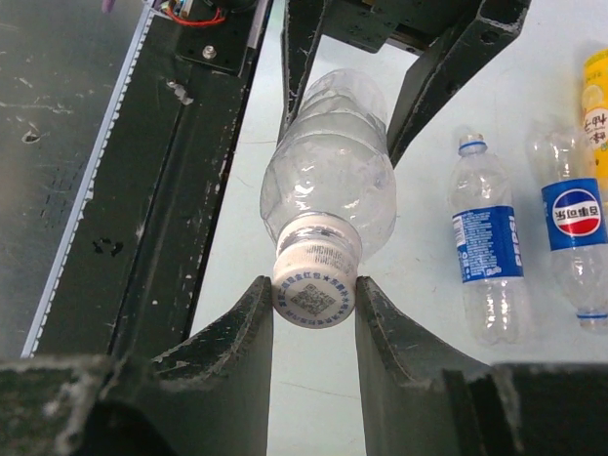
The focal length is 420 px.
> Would shifting the Pepsi bottle at pixel (558, 148) to the left, in the camera's view, reduce its clearance from the white cap at pixel (314, 268)?
Yes
> To move the view from the white cap at pixel (314, 268) over to the Pepsi bottle at pixel (558, 148), should the camera pan left or right?
Right
> Towing the Pepsi bottle at pixel (558, 148) and the white cap at pixel (314, 268) away from the lens together, is the white cap at pixel (314, 268) the trailing one?
Yes
> If the white cap at pixel (314, 268) is ranked as less distant from the camera than the Pepsi bottle at pixel (558, 148), is that ranking wrong or correct?
Correct
> If this photo were rotated 180 degrees, which would then sit nearer the top edge, the Pepsi bottle at pixel (558, 148) or the white cap at pixel (314, 268)?
The white cap
